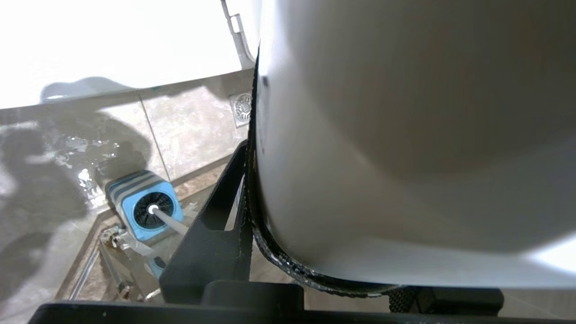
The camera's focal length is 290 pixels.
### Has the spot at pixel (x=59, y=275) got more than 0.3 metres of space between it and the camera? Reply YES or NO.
YES.

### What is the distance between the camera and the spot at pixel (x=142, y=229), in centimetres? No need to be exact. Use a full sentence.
Along the camera's viewing axis, the spot at pixel (x=142, y=229) is 58 centimetres out.

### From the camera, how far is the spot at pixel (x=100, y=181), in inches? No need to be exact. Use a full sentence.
The camera sees the spot at pixel (x=100, y=181) at a depth of 26 inches.

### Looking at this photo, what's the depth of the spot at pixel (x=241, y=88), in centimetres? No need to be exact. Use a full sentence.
The distance between the lens and the spot at pixel (x=241, y=88) is 88 centimetres.

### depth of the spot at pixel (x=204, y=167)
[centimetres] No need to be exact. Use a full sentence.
The spot at pixel (x=204, y=167) sits 83 centimetres from the camera.

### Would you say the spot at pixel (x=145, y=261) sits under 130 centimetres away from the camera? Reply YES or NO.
YES.

